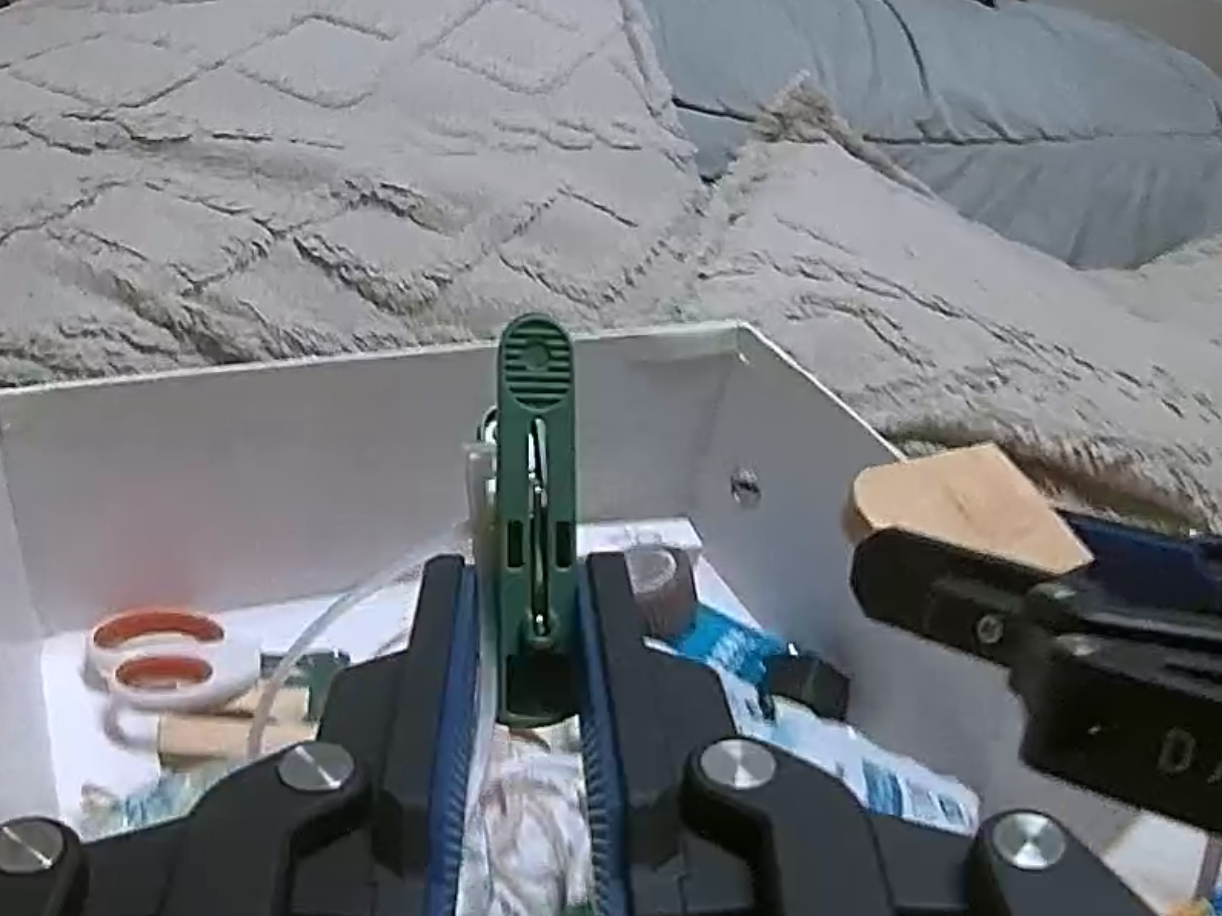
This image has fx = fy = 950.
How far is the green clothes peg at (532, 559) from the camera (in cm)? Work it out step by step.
Real size ≈ 5.4 cm
Edges: (532, 315), (532, 727)
Size in pixels = 727 - 315 = 412 px
Distance from the camera = focal length · real size / size in pixels = 950 · 5.4 / 412 = 12.5 cm
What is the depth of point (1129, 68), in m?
0.81
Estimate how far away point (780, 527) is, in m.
0.39
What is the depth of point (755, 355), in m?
0.40
